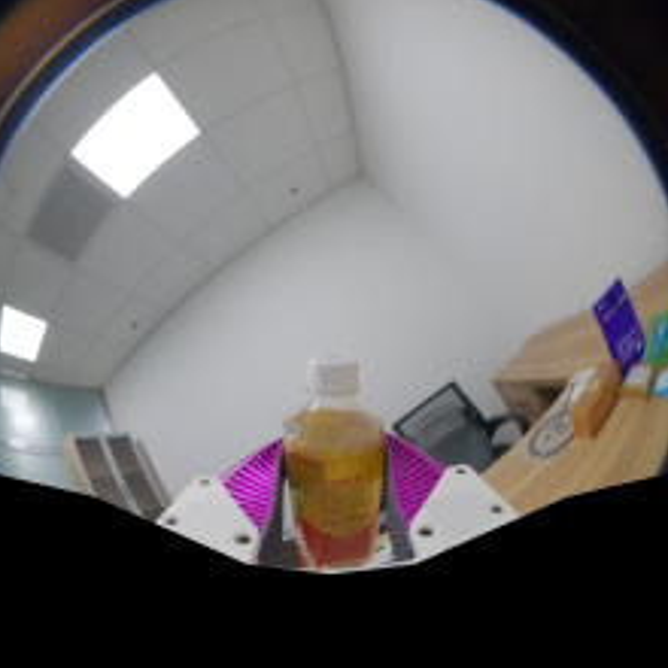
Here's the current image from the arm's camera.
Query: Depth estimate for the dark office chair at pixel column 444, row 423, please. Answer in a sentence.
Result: The estimated depth of the dark office chair at pixel column 444, row 423 from the camera is 128.0 centimetres.
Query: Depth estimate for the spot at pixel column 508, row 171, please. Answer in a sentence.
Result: The estimated depth of the spot at pixel column 508, row 171 from the camera is 77.0 centimetres.
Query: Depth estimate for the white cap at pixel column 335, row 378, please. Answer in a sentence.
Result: The estimated depth of the white cap at pixel column 335, row 378 from the camera is 12.1 centimetres.
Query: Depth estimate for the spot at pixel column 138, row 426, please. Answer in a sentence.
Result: The estimated depth of the spot at pixel column 138, row 426 from the camera is 195.2 centimetres.
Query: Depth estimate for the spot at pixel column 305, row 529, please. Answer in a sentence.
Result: The estimated depth of the spot at pixel column 305, row 529 from the camera is 12.0 centimetres.
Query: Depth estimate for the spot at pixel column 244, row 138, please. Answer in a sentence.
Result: The estimated depth of the spot at pixel column 244, row 138 from the camera is 122.5 centimetres.
